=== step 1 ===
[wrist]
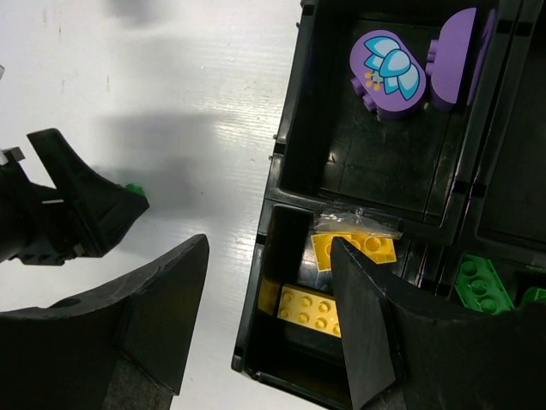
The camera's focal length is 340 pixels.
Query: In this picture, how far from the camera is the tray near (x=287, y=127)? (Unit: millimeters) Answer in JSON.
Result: {"result_mm": 219}
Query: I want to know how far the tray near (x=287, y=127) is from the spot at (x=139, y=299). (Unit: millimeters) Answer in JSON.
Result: {"result_mm": 161}
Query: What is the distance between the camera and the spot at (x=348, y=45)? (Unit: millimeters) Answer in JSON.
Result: {"result_mm": 273}
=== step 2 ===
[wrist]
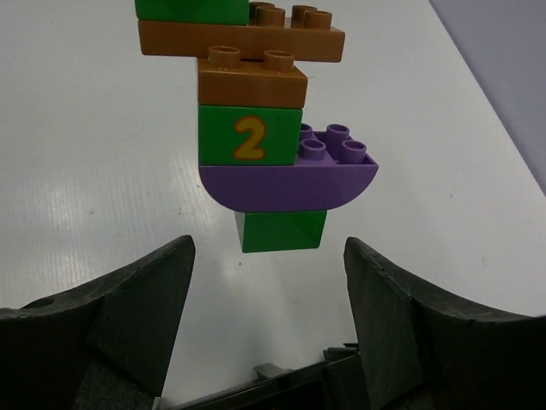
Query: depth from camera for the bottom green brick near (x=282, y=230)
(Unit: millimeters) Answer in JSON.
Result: {"result_mm": 125}
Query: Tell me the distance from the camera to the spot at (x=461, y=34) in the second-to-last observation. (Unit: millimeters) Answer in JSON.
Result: {"result_mm": 217}
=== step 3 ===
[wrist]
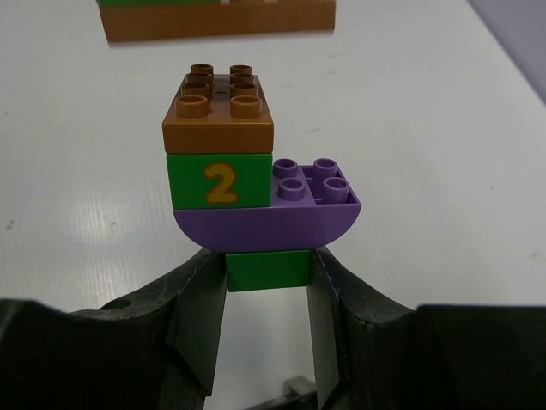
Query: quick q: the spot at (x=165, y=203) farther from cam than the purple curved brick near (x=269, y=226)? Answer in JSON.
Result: {"result": true}
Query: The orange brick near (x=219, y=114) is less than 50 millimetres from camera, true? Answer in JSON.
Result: {"result": false}
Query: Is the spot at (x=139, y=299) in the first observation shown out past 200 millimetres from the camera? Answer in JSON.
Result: {"result": false}
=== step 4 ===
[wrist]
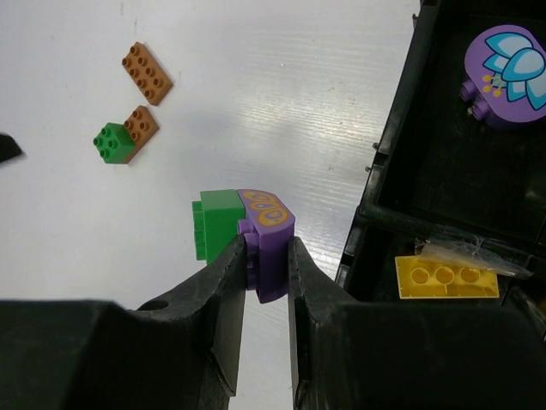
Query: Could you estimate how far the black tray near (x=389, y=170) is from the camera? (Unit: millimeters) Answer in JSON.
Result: {"result_mm": 190}
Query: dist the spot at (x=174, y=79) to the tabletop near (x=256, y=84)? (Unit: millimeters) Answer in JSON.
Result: {"result_mm": 97}
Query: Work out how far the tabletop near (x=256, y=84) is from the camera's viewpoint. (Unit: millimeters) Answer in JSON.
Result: {"result_mm": 307}
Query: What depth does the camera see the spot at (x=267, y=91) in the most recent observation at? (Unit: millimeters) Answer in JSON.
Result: {"result_mm": 303}
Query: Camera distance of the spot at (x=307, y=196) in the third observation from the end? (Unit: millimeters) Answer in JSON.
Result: {"result_mm": 116}
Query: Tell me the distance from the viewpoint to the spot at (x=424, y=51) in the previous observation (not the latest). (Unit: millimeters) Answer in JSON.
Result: {"result_mm": 432}
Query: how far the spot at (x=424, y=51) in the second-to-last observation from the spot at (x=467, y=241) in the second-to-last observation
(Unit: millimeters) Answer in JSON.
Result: {"result_mm": 258}
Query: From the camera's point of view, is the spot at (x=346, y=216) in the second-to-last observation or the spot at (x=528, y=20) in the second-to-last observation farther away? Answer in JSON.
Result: {"result": "spot at (x=528, y=20) in the second-to-last observation"}
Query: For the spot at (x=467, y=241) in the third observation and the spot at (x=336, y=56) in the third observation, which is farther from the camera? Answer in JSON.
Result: {"result": "spot at (x=336, y=56) in the third observation"}
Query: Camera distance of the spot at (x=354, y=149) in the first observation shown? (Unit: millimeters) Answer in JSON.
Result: {"result_mm": 281}
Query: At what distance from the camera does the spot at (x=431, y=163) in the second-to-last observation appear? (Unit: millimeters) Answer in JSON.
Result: {"result_mm": 365}
